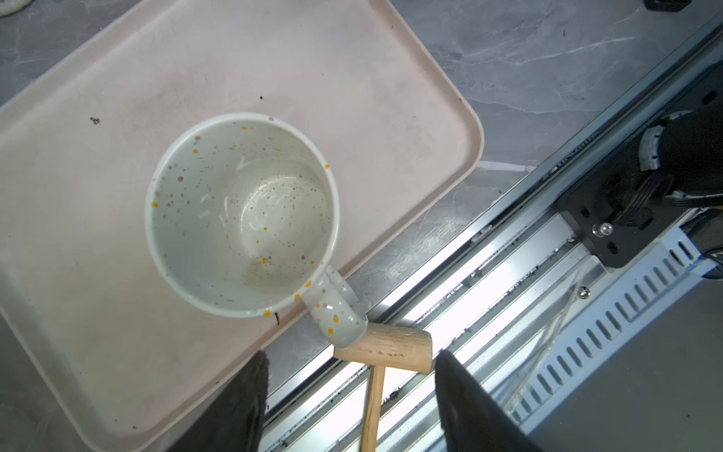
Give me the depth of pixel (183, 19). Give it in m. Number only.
0.221

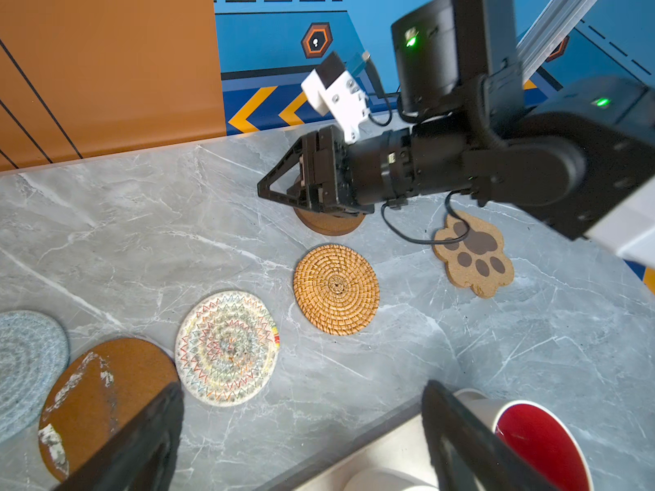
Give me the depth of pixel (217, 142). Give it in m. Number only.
0.397

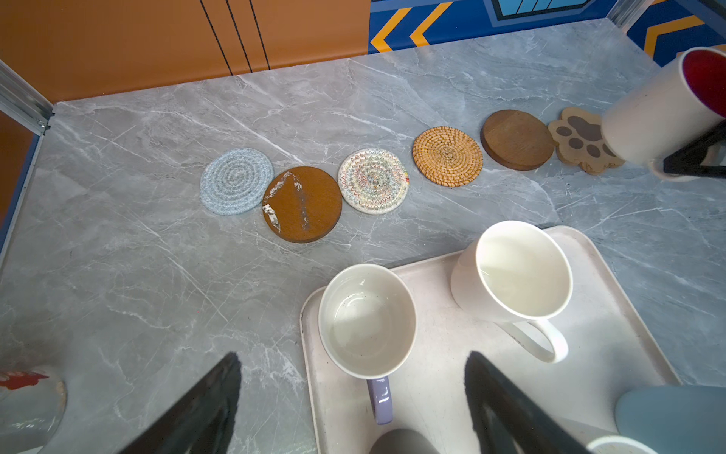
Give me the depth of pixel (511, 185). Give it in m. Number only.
0.381

